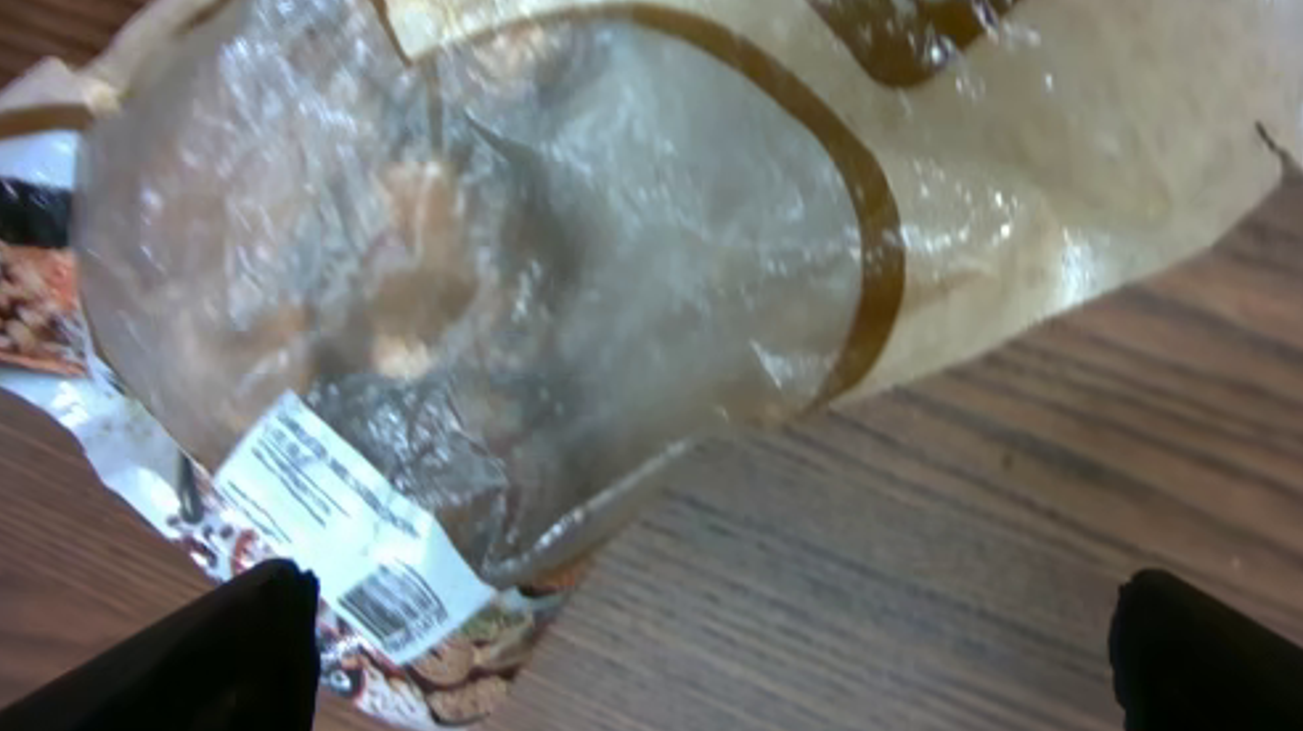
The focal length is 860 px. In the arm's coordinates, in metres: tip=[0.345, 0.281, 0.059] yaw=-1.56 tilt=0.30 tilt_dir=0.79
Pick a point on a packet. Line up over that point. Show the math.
Packet: at (634, 125)
Going straight down, the gripper lands at: (812, 413)
Offset right in the picture ≈ -0.023 m
Offset up in the picture ≈ 0.052 m
Picture right, in the arm's axes = (cos(yaw), sin(yaw)) = (cos(-1.56), sin(-1.56)) = (0.011, -1.000)
Picture up, in the arm's axes = (-sin(yaw), cos(yaw)) = (1.000, 0.011)
Move = offset right × picture right + offset up × picture up = -0.023 × (0.011, -1.000) + 0.052 × (1.000, 0.011) = (0.052, 0.024) m
New position = tip + move = (0.345, 0.281) + (0.052, 0.024) = (0.397, 0.305) m
Distance to move = √(0.052² + 0.024²) = 0.057 m
Lined up before moving (within 0.02 m)? 0.057 ≥ 0.02, so no
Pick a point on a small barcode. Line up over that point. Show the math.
Small barcode: at (393, 605)
Going straight down, the gripper lands at: (812, 413)
Offset right in the picture ≈ -0.069 m
Offset up in the picture ≈ -0.031 m
Picture right, in the arm's axes = (cos(yaw), sin(yaw)) = (cos(-1.56), sin(-1.56)) = (0.011, -1.000)
Picture up, in the arm's axes = (-sin(yaw), cos(yaw)) = (1.000, 0.011)
Move = offset right × picture right + offset up × picture up = -0.069 × (0.011, -1.000) + (-0.031) × (1.000, 0.011) = (-0.032, 0.069) m
New position = tip + move = (0.345, 0.281) + (-0.032, 0.069) = (0.313, 0.350) m
Distance to move = √((-0.032)² + 0.069²) = 0.076 m
Lined up before moving (within 0.02 m)? 0.076 ≥ 0.02, so no
